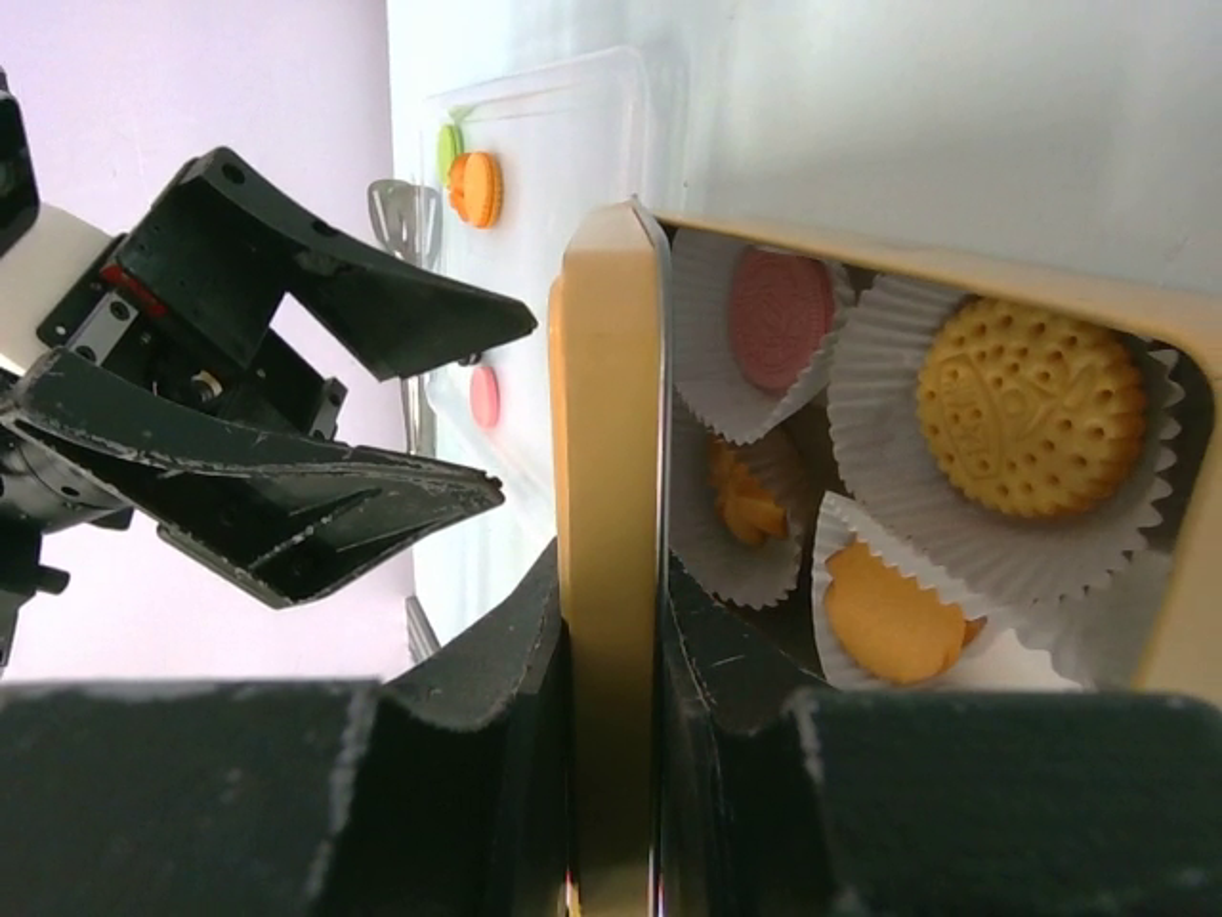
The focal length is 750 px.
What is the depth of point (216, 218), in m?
0.253
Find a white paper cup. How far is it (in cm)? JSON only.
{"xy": [711, 383], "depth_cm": 24.9}
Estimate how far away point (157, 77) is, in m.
0.701
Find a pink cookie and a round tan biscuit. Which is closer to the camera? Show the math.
Pink cookie: at (783, 306), depth ≈ 22.7 cm
Round tan biscuit: at (1028, 392), depth ≈ 15.6 cm
Compare the depths: 15.6 < 22.7
Closer to the camera: round tan biscuit
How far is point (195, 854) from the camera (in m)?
0.030
